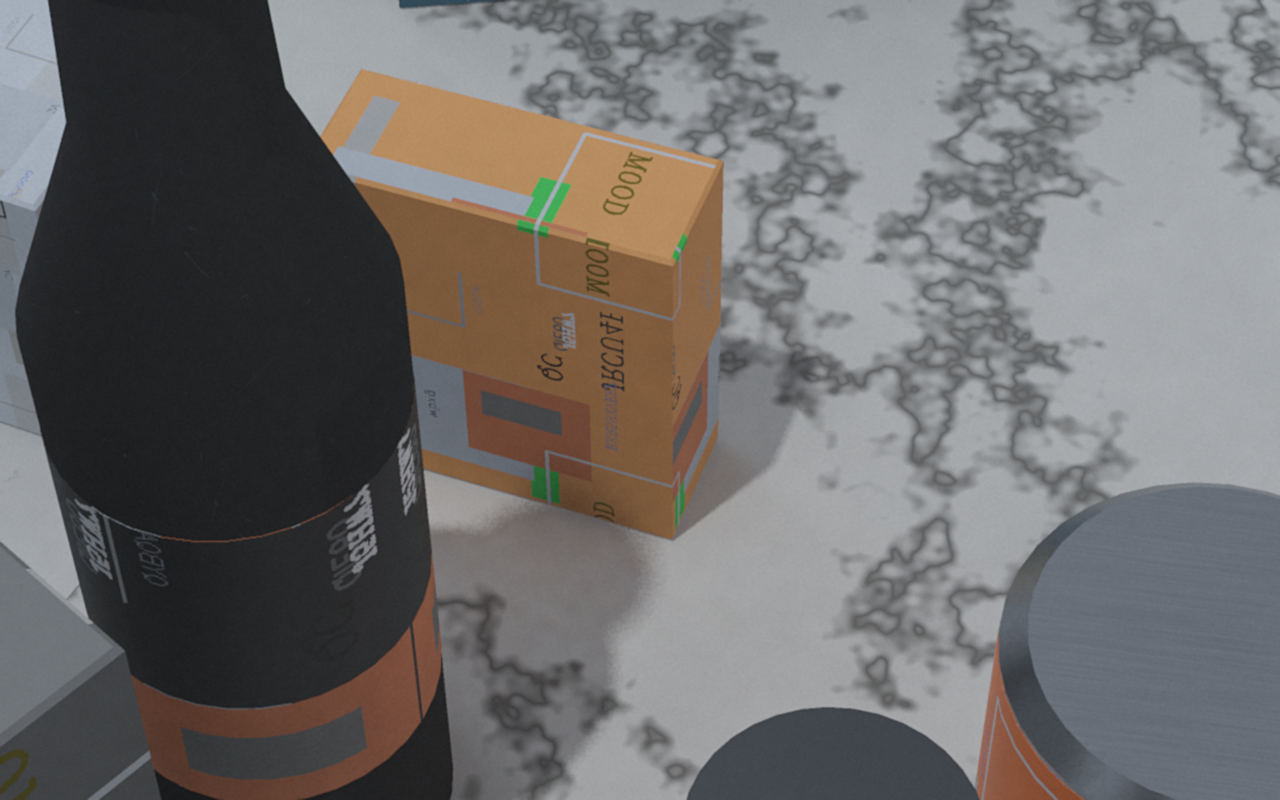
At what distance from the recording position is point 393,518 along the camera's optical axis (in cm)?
47.8

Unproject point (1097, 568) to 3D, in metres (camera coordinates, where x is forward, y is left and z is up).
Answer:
(0.444, -0.068, -0.025)

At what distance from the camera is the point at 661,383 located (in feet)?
1.848

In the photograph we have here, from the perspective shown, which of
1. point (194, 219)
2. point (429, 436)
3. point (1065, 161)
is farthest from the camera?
point (1065, 161)

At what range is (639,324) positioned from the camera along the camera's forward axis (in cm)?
55.2

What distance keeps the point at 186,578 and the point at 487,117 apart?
0.435 feet

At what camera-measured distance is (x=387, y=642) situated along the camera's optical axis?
0.497m

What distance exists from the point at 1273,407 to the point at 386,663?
0.714 ft

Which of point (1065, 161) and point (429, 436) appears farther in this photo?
point (1065, 161)

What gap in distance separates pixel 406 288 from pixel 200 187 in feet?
0.500

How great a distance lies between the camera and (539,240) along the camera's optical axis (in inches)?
21.44

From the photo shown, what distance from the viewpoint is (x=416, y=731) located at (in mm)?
525

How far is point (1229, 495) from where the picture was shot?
0.452 meters

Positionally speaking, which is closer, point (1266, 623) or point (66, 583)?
point (1266, 623)

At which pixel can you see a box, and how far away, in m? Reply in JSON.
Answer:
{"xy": [548, 296], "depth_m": 0.556}

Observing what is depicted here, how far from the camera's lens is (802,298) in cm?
64.2

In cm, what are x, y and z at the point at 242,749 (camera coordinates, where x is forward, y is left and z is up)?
(50.1, 6.7, -5.9)

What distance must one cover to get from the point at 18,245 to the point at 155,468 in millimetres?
140
